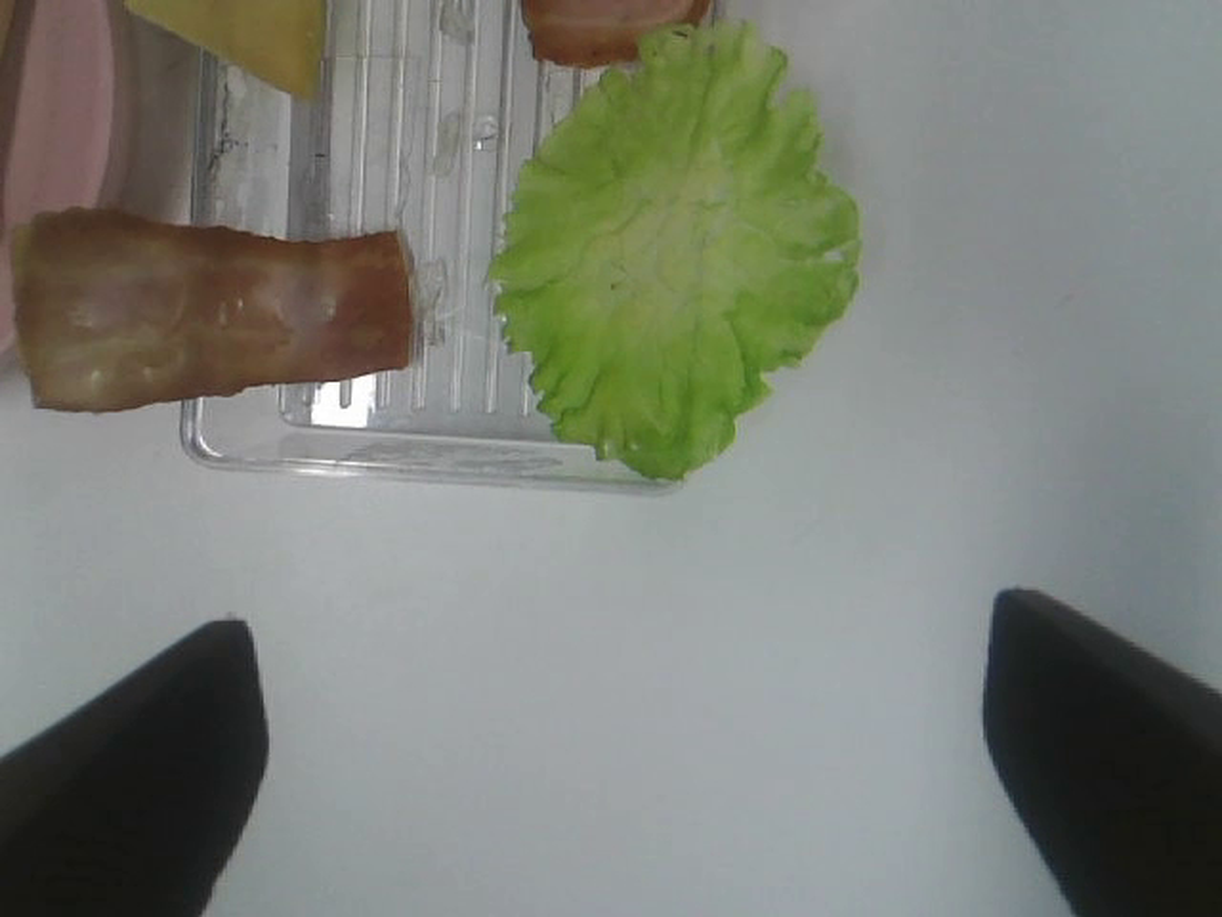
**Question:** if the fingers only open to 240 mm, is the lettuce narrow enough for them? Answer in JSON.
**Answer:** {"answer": true}

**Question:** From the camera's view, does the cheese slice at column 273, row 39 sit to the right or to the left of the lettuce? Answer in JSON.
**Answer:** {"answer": "left"}

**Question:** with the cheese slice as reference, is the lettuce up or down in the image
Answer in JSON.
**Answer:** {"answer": "down"}

